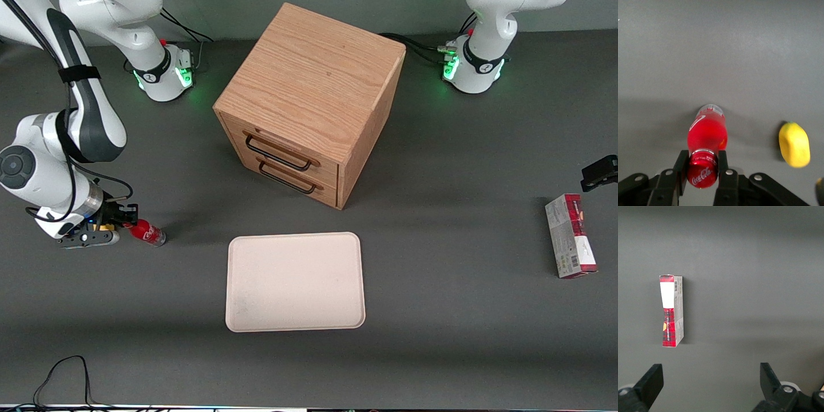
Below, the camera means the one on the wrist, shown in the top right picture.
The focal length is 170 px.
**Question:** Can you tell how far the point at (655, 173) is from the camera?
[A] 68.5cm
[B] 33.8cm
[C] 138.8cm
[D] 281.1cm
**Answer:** [B]

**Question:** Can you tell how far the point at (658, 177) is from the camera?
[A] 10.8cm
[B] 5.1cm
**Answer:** [A]

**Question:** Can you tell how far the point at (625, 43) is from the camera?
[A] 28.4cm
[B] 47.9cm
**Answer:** [A]

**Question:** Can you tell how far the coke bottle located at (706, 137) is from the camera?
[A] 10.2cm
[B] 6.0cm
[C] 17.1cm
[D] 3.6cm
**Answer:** [C]

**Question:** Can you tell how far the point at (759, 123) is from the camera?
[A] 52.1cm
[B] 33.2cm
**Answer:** [B]

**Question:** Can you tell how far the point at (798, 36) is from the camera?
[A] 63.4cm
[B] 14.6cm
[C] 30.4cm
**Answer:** [C]

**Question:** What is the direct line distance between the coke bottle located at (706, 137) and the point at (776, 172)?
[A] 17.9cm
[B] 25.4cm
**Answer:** [B]

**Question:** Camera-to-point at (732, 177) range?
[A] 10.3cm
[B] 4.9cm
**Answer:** [A]

